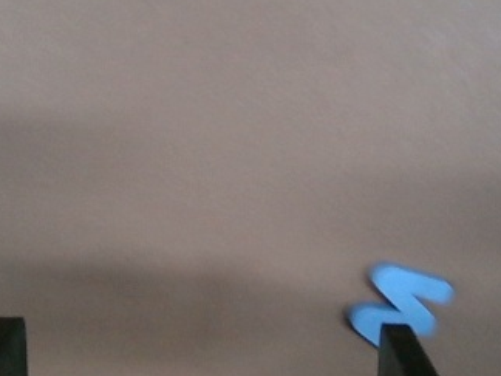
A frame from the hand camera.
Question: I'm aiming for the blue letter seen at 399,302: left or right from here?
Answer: right

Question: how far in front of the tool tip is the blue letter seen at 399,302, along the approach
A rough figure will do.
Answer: 3 in

